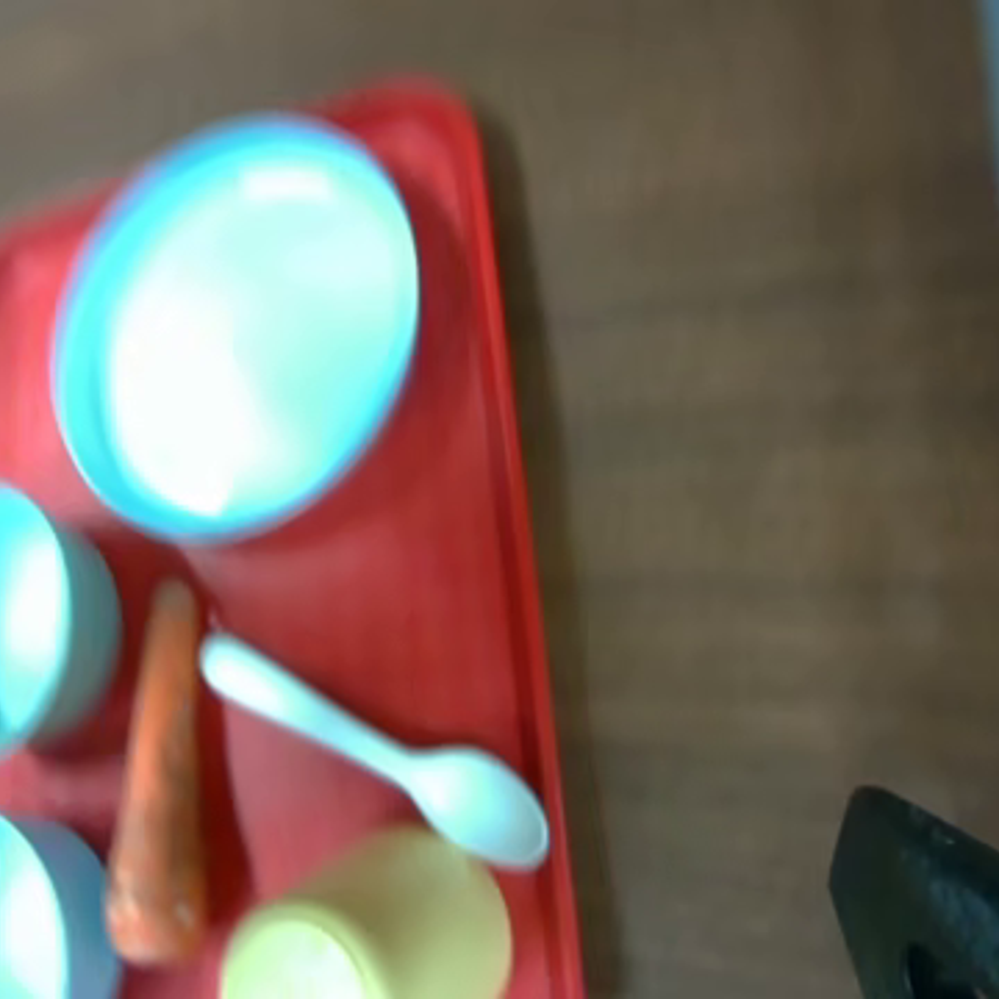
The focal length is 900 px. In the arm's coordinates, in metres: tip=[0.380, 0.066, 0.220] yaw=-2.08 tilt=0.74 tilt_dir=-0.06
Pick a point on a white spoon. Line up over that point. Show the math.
White spoon: pixel (470, 792)
Spot straight below the gripper: (655, 741)
Gap right in the image ≈ -0.061 m
Gap up in the image ≈ -0.018 m
Image right, in the arm's axes = (cos(yaw), sin(yaw)) = (cos(-2.08), sin(-2.08)) = (-0.487, -0.873)
Image up, in the arm's axes = (-sin(yaw), cos(yaw)) = (0.873, -0.487)
Move = gap right * image right + gap up * image up = -0.061 * (-0.487, -0.873) + (-0.018) * (0.873, -0.487) = (0.014, 0.062) m
New position = tip + move = (0.380, 0.066) + (0.014, 0.062) = (0.394, 0.128) m
Distance to move = sqrt(0.014^2 + 0.062^2) = 0.064 m
Lined up already (within 0.02 m)? 0.064 >= 0.02, so no
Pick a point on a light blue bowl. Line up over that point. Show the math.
Light blue bowl: pixel (234, 345)
Spot straight below the gripper: (655, 741)
Gap right in the image ≈ -0.172 m
Gap up in the image ≈ 0.169 m
Image right, in the arm's axes = (cos(yaw), sin(yaw)) = (cos(-2.08), sin(-2.08)) = (-0.487, -0.873)
Image up, in the arm's axes = (-sin(yaw), cos(yaw)) = (0.873, -0.487)
Move = gap right * image right + gap up * image up = -0.172 * (-0.487, -0.873) + 0.169 * (0.873, -0.487) = (0.231, 0.068) m
New position = tip + move = (0.380, 0.066) + (0.231, 0.068) = (0.611, 0.134) m
Distance to move = sqrt(0.231^2 + 0.068^2) = 0.241 m
Lined up already (within 0.02 m)? 0.241 >= 0.02, so no
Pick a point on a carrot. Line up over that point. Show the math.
Carrot: pixel (154, 906)
Spot straight below the gripper: (655, 741)
Gap right in the image ≈ -0.177 m
Gap up in the image ≈ -0.061 m
Image right, in the arm's axes = (cos(yaw), sin(yaw)) = (cos(-2.08), sin(-2.08)) = (-0.487, -0.873)
Image up, in the arm's axes = (-sin(yaw), cos(yaw)) = (0.873, -0.487)
Move = gap right * image right + gap up * image up = -0.177 * (-0.487, -0.873) + (-0.061) * (0.873, -0.487) = (0.033, 0.184) m
New position = tip + move = (0.380, 0.066) + (0.033, 0.184) = (0.413, 0.250) m
Distance to move = sqrt(0.033^2 + 0.184^2) = 0.187 m
Lined up already (within 0.02 m)? 0.187 >= 0.02, so no
